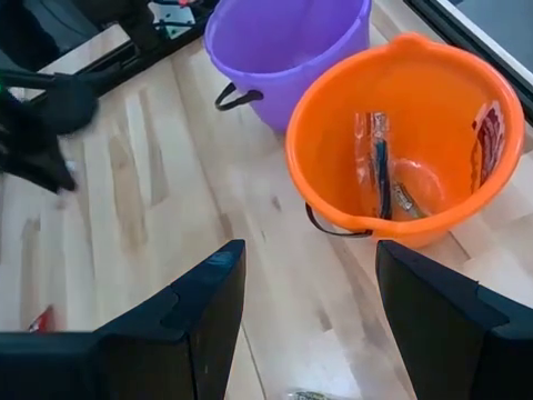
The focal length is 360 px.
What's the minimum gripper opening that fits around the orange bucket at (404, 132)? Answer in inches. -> 6.5
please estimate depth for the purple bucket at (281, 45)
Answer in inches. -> 18.7
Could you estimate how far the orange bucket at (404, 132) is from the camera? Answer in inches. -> 14.1
